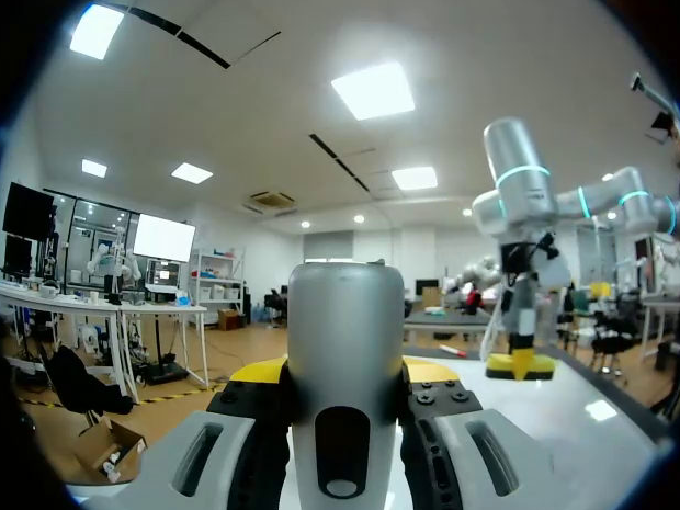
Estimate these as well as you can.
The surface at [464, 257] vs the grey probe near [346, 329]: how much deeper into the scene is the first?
4.4 m
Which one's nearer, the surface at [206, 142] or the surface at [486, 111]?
the surface at [486, 111]
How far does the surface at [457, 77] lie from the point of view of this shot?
1.3 m
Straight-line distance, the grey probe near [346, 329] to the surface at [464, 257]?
5.1 m
